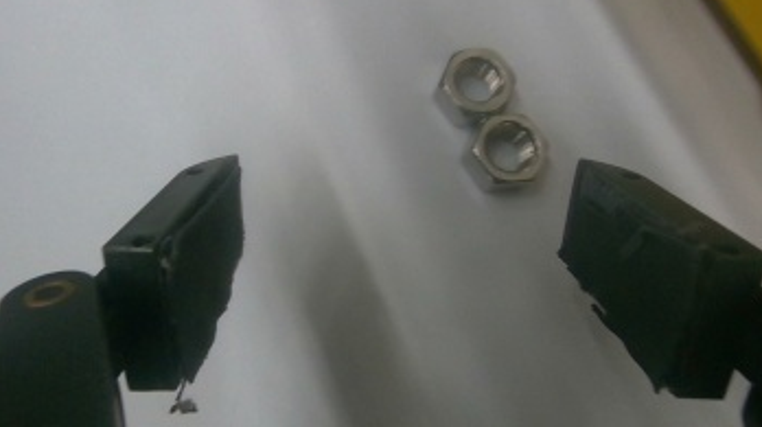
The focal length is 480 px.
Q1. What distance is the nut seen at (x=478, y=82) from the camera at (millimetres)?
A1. Approx. 149 mm.

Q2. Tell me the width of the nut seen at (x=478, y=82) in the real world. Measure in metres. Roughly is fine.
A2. Approx. 0.02 m.

